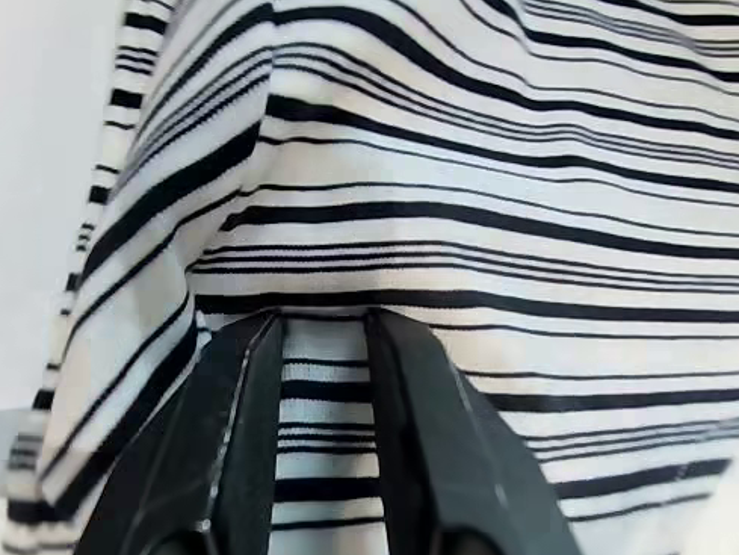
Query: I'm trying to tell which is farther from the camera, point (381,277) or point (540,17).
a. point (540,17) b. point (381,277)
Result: a
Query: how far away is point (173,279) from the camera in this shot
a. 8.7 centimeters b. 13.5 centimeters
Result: a
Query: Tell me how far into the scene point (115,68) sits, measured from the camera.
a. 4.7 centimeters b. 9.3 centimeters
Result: b
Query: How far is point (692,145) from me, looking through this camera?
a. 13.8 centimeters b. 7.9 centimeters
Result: a
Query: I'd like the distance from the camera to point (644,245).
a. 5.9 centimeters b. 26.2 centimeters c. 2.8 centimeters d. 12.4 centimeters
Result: d
